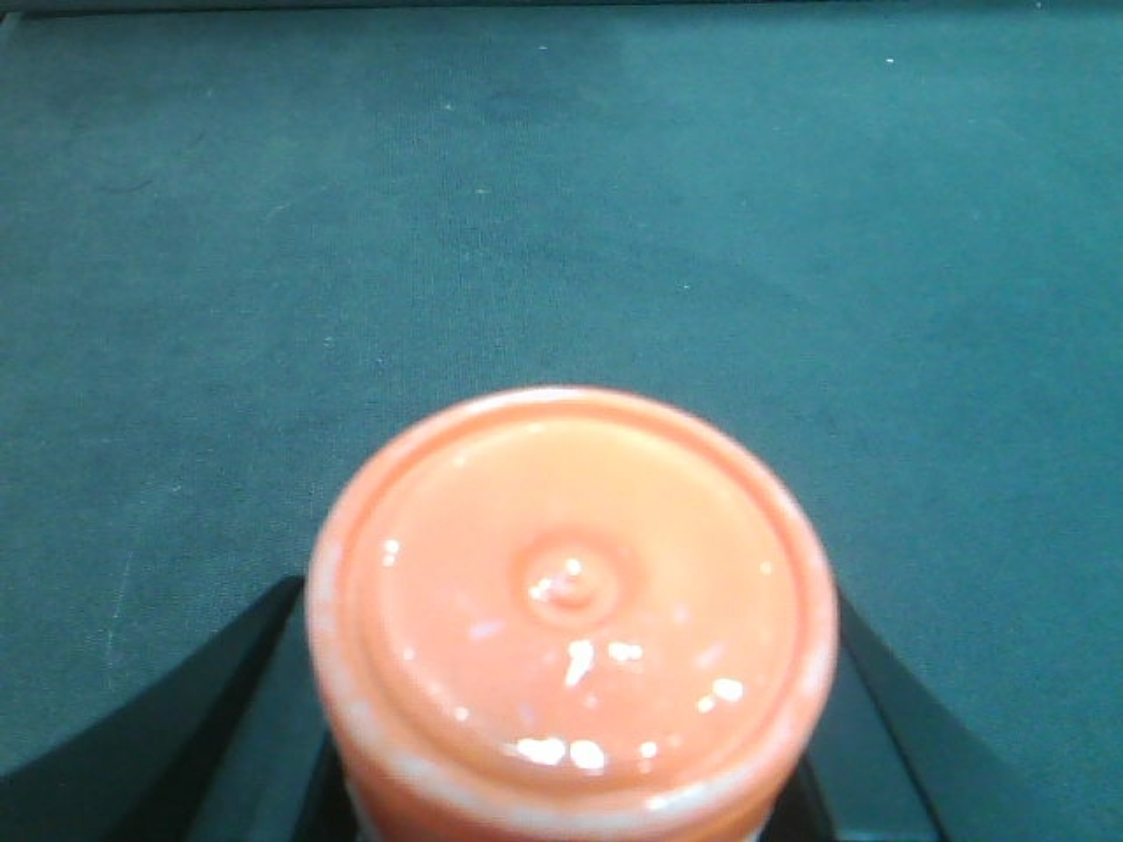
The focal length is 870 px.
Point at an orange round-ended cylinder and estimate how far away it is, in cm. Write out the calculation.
Location: (574, 613)
Opposite edges: (307, 614), (836, 614)
Apparent span = 836 - 307 = 529 px
Real span ≈ 4.8 cm
Distance from the camera = focal length * real span / apparent span = 870 * 4.8 / 529 = 7.9 cm
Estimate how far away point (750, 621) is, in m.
0.079
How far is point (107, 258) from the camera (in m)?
0.601
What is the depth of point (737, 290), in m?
0.593
